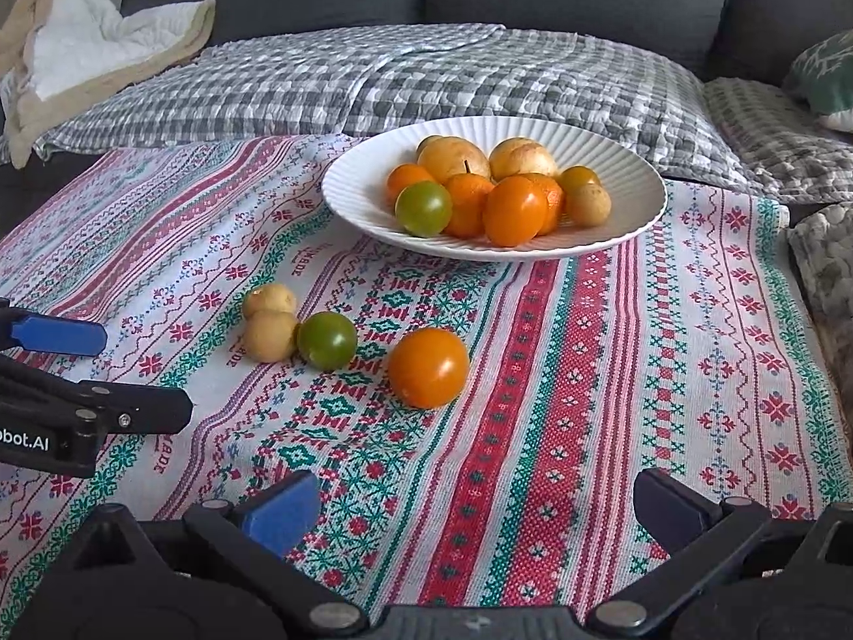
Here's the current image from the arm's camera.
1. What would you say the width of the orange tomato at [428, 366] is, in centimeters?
I'd say 3.3 cm.
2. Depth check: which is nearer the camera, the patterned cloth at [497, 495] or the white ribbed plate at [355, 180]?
It looks like the patterned cloth is nearer.
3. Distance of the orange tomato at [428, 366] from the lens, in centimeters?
Somewhere near 18.8 cm.
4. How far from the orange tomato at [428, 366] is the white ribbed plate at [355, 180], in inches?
approx 6.5 in
